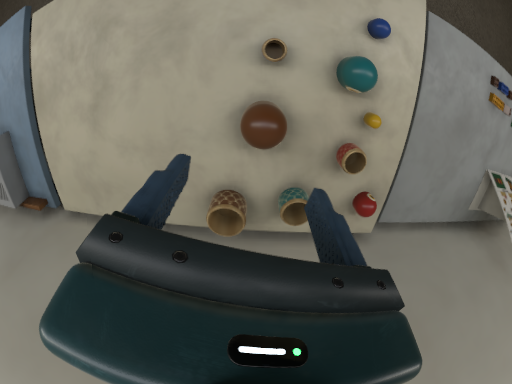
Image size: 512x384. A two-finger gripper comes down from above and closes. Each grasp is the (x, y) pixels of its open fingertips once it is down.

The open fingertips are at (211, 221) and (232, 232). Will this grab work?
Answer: No

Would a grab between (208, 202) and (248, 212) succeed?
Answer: Yes

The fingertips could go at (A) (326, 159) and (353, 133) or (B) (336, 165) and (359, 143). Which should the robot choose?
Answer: B

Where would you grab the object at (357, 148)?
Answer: [[336, 168], [362, 143]]

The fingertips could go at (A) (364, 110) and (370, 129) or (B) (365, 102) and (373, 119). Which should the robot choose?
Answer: A

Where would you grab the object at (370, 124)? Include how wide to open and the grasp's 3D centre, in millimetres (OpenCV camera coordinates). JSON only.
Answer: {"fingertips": [[365, 129], [374, 108]], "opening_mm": 50, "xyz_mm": [236, -150, 389]}

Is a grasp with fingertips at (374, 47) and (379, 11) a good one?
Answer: Yes

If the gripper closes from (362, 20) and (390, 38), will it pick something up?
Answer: Yes

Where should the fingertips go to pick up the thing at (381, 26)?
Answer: [[370, 15], [382, 43]]

